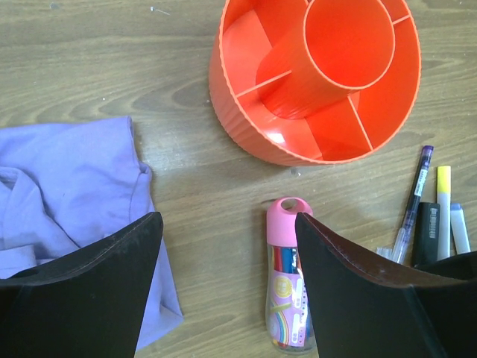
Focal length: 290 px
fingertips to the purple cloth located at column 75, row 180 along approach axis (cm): 5.9
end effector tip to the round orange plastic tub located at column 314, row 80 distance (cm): 9.8
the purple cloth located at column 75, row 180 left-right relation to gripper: left
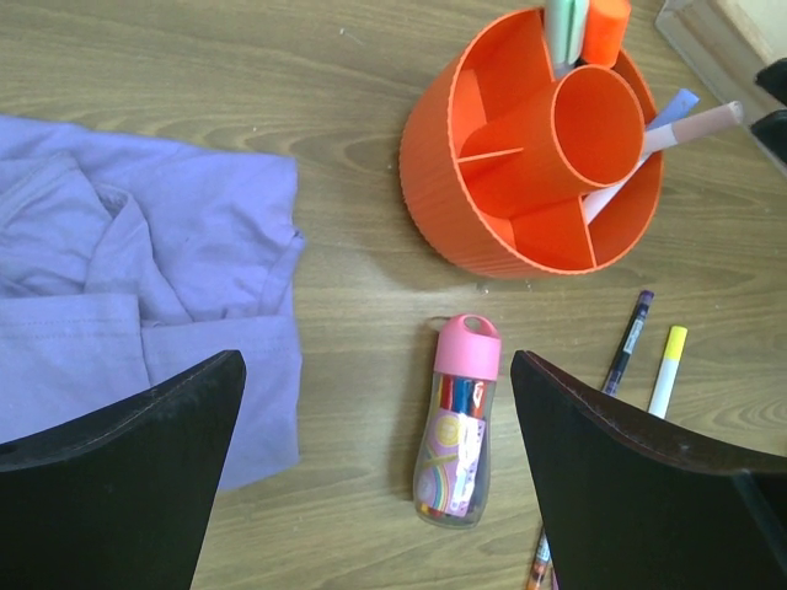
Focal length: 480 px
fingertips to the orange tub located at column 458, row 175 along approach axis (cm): 12.2
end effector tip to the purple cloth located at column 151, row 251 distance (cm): 16.4
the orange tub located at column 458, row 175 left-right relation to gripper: right
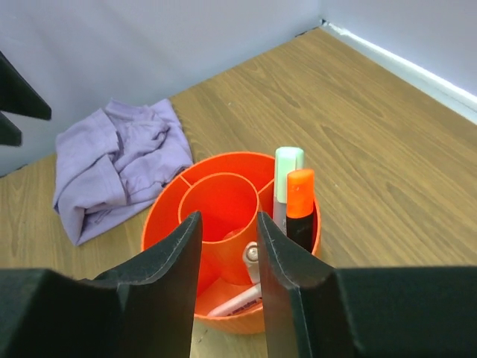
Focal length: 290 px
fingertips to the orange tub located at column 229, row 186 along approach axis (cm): 7.4
